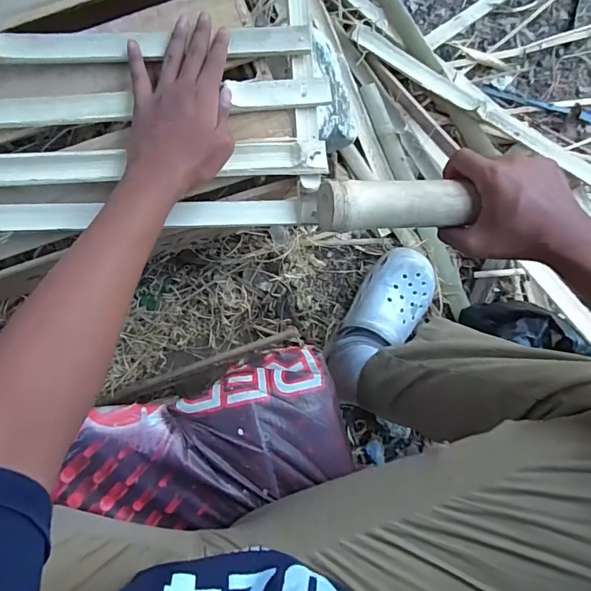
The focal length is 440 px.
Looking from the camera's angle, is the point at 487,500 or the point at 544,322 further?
the point at 544,322

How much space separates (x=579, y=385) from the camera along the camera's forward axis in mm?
452

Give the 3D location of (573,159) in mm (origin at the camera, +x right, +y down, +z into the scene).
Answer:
(435, -227, 746)

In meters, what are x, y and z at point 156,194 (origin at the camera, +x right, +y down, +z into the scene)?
(-0.124, -0.090, 0.364)

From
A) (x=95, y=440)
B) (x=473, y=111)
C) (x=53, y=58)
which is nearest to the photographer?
(x=53, y=58)

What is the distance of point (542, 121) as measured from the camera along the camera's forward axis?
814 millimetres

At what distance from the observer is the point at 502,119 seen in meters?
0.747

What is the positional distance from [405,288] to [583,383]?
1.042 ft

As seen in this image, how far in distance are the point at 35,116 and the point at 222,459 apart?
43.4cm

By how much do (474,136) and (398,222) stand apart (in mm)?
456

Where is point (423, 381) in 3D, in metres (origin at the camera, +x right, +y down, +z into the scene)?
(0.151, 0.098, 0.592)

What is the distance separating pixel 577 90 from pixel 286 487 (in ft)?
2.720

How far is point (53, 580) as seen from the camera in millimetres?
361

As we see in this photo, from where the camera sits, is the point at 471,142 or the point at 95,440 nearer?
the point at 95,440

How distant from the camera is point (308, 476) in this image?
54.1 cm

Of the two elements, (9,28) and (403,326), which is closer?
(9,28)

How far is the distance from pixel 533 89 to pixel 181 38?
2.267 ft

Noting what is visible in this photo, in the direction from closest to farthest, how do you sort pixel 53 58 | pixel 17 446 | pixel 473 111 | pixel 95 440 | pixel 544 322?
pixel 17 446 → pixel 53 58 → pixel 95 440 → pixel 544 322 → pixel 473 111

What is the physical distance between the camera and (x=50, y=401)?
30.4 cm

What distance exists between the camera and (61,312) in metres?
0.315

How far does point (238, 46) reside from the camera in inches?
16.46

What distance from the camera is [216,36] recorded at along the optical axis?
16.07 inches

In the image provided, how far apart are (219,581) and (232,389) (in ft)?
0.749
